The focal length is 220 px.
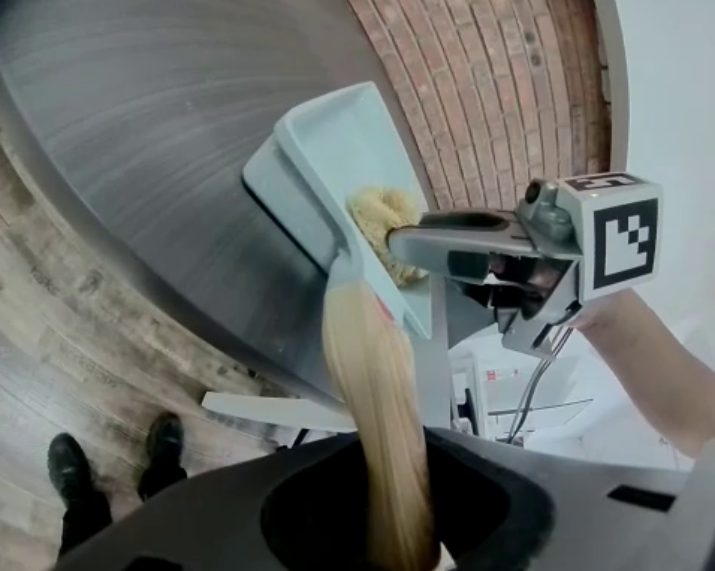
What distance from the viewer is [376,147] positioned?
225mm

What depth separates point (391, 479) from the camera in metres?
0.060

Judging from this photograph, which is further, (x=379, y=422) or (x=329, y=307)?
(x=329, y=307)

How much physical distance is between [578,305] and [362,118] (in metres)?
0.248

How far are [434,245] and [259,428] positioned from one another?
921 mm

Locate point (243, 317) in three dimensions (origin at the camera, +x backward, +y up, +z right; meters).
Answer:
(-0.078, -0.011, -0.041)

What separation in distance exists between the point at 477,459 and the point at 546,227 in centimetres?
14.5

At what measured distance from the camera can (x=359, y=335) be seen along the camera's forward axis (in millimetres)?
85

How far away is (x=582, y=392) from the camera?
48.10 inches

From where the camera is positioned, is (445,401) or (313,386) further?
(445,401)

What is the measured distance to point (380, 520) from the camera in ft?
0.179

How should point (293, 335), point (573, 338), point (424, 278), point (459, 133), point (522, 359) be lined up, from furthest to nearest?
point (522, 359) > point (573, 338) > point (459, 133) > point (424, 278) > point (293, 335)

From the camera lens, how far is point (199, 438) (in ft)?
1.786

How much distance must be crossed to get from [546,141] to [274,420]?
3.738 feet

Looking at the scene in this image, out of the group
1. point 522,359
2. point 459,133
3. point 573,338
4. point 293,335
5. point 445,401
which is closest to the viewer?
point 293,335

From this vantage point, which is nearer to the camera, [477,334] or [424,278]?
[424,278]

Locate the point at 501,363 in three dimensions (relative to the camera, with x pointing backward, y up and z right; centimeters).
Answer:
(-114.0, -46.5, 87.3)

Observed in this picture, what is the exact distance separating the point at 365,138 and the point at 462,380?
122.7 cm

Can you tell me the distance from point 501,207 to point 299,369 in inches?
36.66

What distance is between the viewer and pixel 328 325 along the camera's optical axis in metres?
0.095

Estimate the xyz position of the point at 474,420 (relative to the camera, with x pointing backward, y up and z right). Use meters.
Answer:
(-0.816, -0.610, 0.523)

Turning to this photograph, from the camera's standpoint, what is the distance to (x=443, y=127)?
2.050ft

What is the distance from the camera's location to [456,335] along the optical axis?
3.186ft
